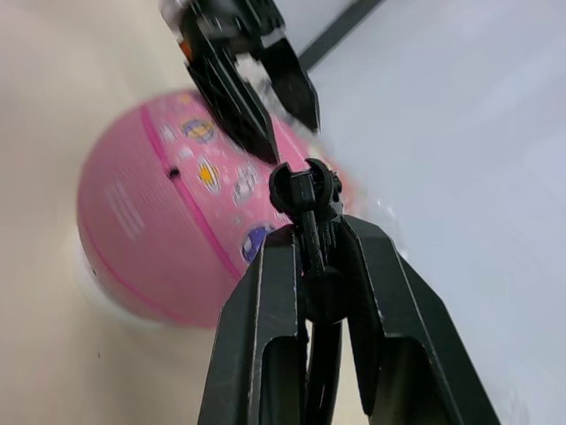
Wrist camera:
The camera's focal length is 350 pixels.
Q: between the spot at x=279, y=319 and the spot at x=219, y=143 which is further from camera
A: The spot at x=219, y=143.
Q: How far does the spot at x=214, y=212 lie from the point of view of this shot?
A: 17.7 centimetres.
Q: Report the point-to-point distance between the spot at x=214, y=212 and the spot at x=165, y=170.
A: 3.3 centimetres.
